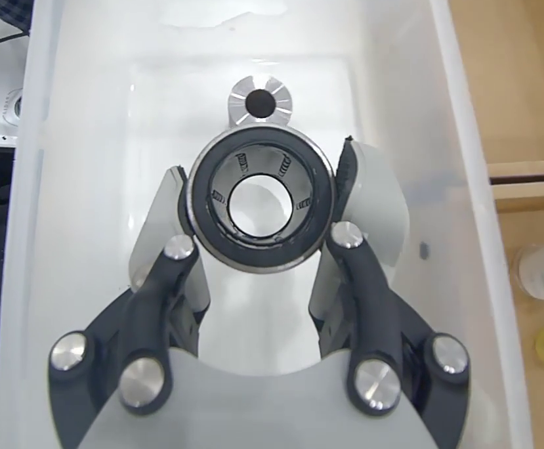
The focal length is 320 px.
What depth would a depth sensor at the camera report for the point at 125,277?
About 0.209 metres from the camera.
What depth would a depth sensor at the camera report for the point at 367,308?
About 0.075 metres from the camera.
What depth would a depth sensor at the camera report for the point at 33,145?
About 0.121 metres from the camera.
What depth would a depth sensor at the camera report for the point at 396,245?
About 0.098 metres from the camera.
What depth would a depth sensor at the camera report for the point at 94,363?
About 0.073 metres from the camera.
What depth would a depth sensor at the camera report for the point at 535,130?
About 0.238 metres from the camera.
